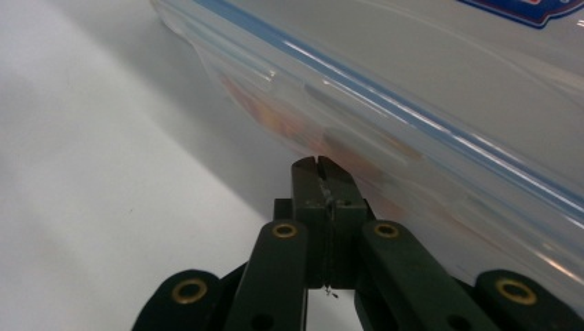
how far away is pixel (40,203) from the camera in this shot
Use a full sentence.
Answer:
Along the camera's viewing axis, pixel (40,203) is 6.1 in out.
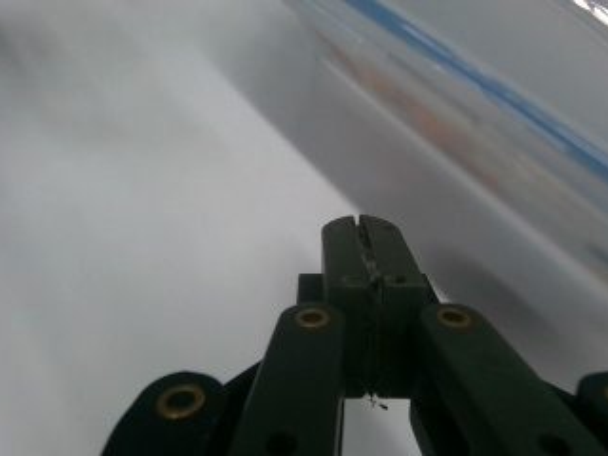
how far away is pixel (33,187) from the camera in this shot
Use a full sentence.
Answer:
Along the camera's viewing axis, pixel (33,187) is 6.8 in out.
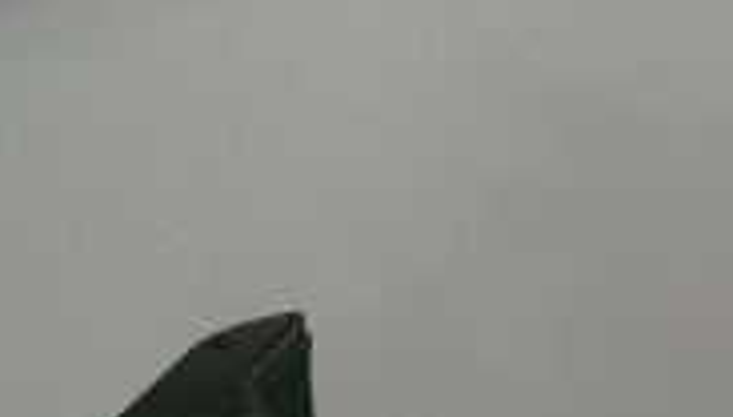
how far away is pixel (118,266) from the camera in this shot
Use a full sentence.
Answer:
Along the camera's viewing axis, pixel (118,266) is 8.0 in out.
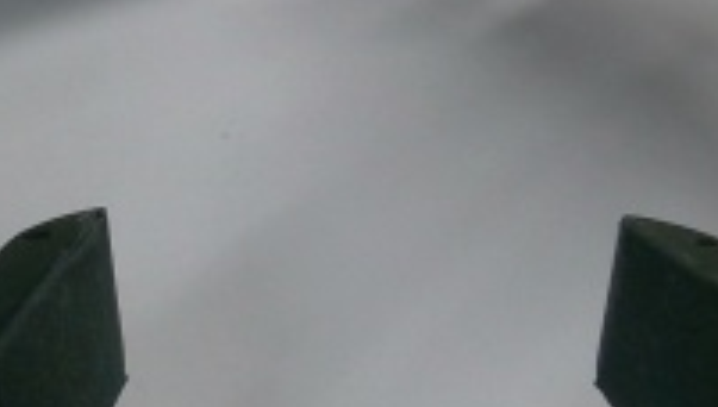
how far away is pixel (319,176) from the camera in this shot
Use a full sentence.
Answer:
Along the camera's viewing axis, pixel (319,176) is 8.2 in out.
